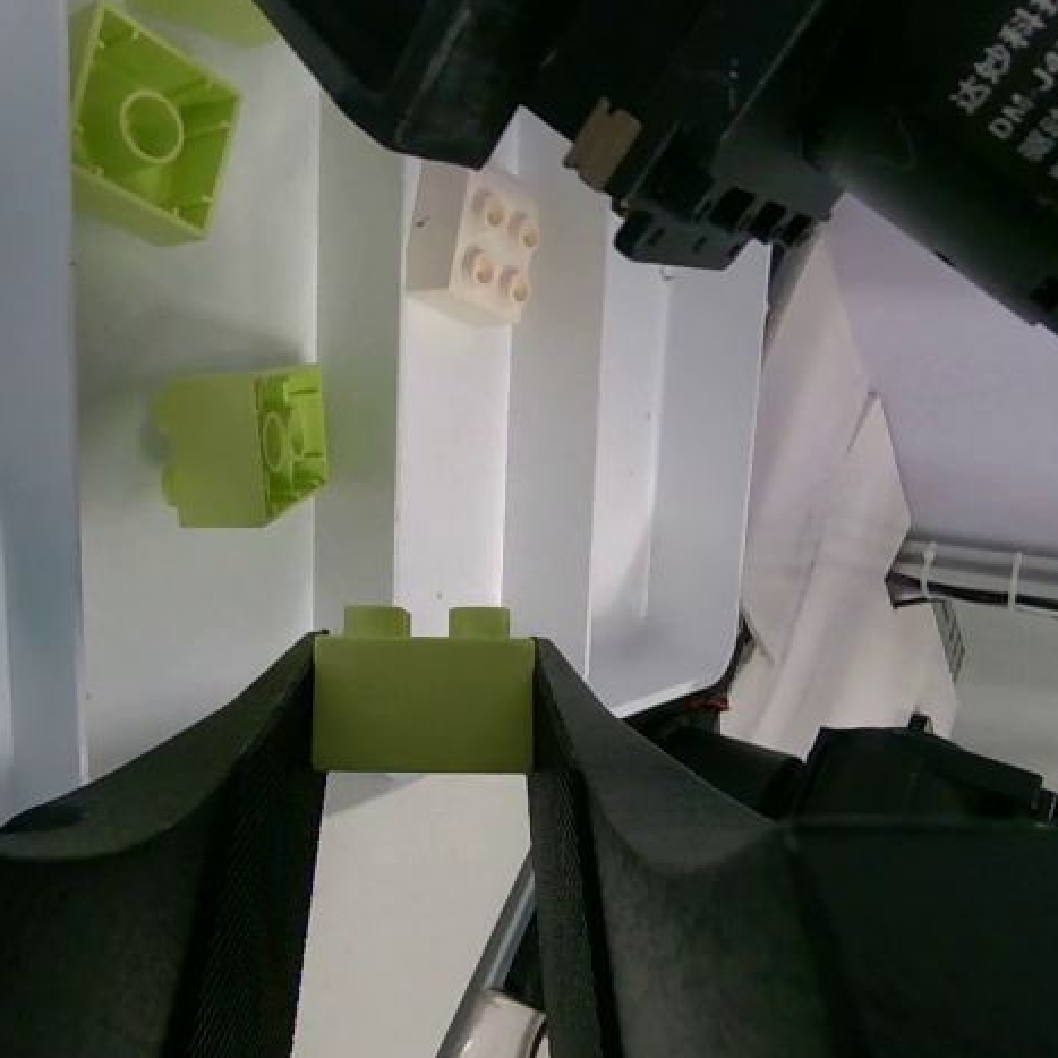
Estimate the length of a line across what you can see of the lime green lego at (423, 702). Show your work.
Actual size ~ 1.9 cm
Endpoints: (422, 771), (425, 637)
Size in the image = sqrt((425 - 422)**2 + (771 - 637)**2) = 134 px
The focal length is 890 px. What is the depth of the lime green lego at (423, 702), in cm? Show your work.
Depth = focal length * actual size / size in the image = 890 * 1.9 / 134 = 12.6 cm
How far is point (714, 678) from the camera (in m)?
0.349
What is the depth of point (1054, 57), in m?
0.087
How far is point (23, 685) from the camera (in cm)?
17.7
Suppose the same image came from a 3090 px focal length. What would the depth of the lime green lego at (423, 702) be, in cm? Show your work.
Depth = focal length * actual size / size in the image = 3090 * 1.9 / 134 = 43.8 cm
